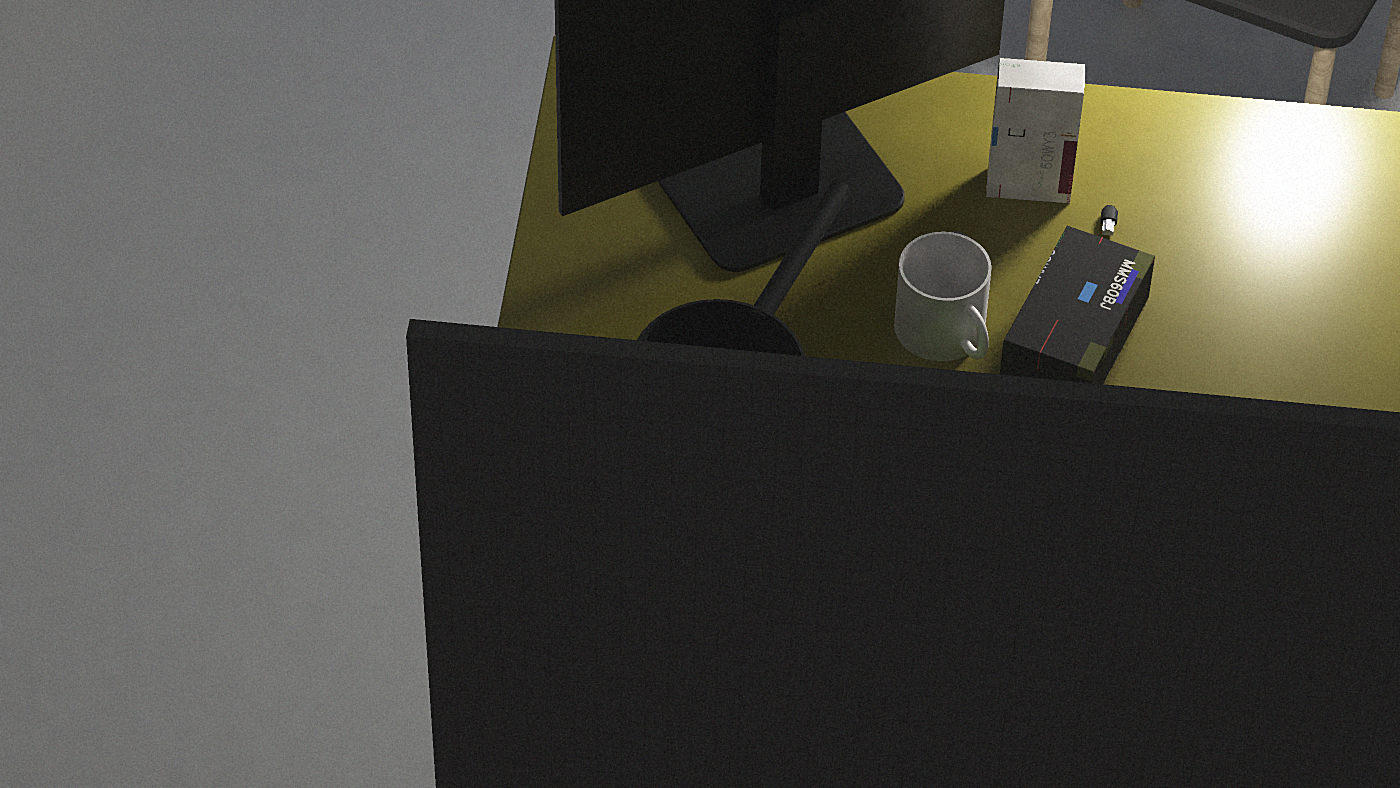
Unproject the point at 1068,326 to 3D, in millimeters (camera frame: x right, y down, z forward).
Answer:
(363, -66, 3839)

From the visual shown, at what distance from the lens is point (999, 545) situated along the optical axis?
3457 millimetres

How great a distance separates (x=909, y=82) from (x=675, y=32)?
335 mm

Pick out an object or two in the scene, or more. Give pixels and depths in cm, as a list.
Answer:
- mug (943,297): 394.2 cm
- box (1035,130): 395.4 cm

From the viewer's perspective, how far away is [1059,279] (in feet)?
12.724

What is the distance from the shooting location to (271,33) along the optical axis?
17.935 ft

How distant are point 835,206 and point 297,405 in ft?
4.434

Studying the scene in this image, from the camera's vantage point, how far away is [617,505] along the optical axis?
347.5 cm

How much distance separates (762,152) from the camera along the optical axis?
397.0 centimetres

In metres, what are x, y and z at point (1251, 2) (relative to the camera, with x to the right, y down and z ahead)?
(0.690, -0.490, 4.878)

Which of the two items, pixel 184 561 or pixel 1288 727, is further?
pixel 184 561

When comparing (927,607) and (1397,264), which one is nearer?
(927,607)

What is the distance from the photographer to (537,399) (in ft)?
11.070

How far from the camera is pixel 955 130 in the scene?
4098mm

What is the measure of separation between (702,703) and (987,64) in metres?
1.952

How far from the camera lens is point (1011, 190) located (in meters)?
4.025

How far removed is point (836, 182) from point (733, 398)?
1.916 feet

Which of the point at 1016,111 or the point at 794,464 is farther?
the point at 1016,111
